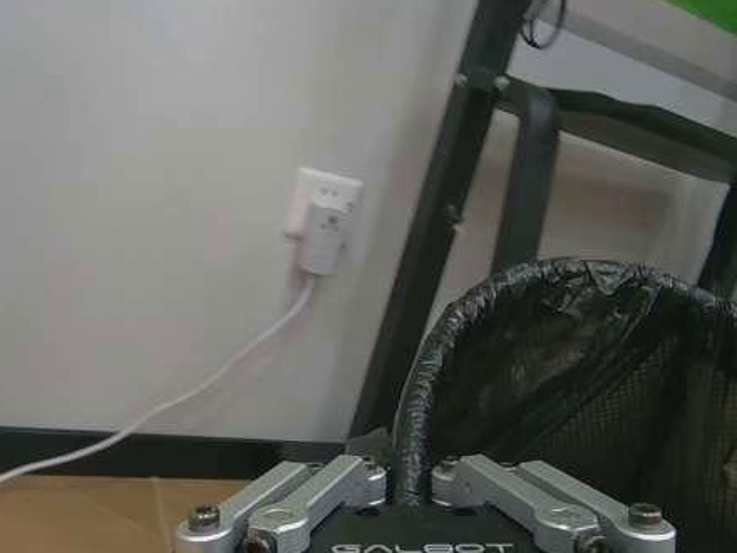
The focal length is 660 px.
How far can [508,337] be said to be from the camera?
0.801 ft

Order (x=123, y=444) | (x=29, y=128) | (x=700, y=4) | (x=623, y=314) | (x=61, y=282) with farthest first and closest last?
(x=700, y=4) → (x=123, y=444) → (x=61, y=282) → (x=29, y=128) → (x=623, y=314)

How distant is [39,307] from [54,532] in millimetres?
247

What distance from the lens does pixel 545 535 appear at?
135 millimetres

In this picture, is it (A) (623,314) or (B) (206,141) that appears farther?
(B) (206,141)

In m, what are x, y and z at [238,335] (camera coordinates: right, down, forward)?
(-0.165, 0.077, 0.840)

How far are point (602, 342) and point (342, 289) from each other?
632 mm

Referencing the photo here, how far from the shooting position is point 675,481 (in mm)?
262

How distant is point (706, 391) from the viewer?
26.0cm

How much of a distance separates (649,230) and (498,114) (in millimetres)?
356

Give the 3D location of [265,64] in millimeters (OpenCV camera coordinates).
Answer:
(-116, -238, 749)

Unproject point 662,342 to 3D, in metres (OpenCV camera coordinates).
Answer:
(0.117, 0.027, 0.261)

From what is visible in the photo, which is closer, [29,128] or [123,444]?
[29,128]

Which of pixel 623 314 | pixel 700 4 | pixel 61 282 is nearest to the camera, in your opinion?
pixel 623 314

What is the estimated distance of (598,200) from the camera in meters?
0.990

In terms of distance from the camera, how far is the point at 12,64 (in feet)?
2.156

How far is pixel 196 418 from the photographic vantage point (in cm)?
85.3

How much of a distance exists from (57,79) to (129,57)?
75 mm

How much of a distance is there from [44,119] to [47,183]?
0.066m

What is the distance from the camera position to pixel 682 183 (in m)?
1.048

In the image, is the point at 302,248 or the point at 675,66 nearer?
the point at 302,248

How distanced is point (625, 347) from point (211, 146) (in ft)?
1.959

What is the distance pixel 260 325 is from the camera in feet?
2.777
